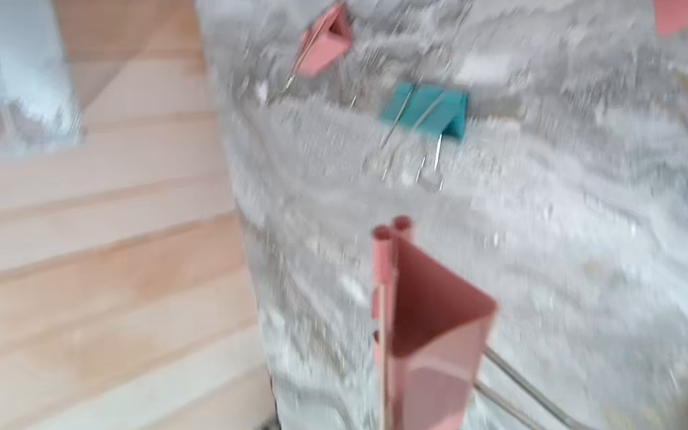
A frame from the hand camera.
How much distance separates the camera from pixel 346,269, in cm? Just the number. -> 37
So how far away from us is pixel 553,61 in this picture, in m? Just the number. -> 0.20
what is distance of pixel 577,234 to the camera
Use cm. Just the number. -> 21
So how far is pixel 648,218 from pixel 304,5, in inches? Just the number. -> 10
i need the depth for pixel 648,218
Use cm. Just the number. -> 18
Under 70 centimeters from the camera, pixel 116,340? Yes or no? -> yes
